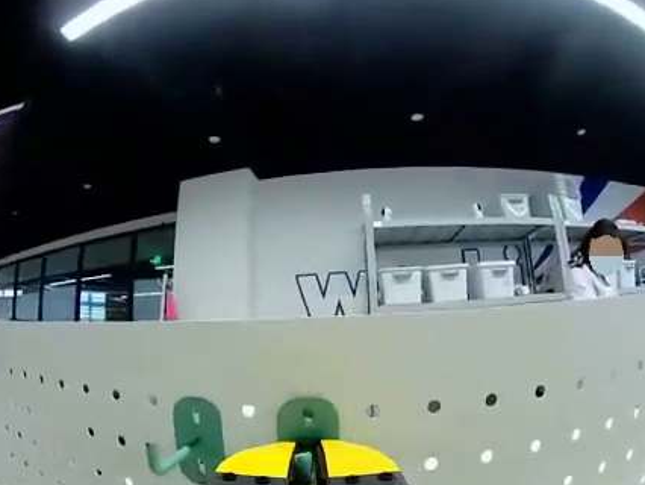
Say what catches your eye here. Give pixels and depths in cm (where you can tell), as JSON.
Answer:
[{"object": "white pegboard", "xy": [526, 419], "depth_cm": 10.2}, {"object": "shelf", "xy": [465, 261]}]

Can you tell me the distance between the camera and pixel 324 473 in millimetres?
75

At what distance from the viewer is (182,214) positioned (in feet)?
9.05

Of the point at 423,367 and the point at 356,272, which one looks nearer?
the point at 423,367

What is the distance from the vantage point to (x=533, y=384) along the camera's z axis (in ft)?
0.35

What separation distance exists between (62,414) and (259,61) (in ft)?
7.08

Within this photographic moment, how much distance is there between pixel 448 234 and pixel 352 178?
3.405 ft

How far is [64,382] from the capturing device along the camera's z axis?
0.13 meters

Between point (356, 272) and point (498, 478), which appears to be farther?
point (356, 272)

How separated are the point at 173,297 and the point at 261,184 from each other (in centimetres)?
132.6

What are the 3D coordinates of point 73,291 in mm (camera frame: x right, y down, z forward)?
(-3320, 529, 3309)

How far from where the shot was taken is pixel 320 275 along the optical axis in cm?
266.3

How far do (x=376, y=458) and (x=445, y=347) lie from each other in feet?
0.17

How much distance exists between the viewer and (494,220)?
2089 mm

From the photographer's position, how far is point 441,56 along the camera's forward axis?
179.5 centimetres

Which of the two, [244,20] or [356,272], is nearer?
[244,20]

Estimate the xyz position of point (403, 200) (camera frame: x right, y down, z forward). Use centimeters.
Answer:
(71.7, -38.1, 278.0)

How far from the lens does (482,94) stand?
2.07 meters
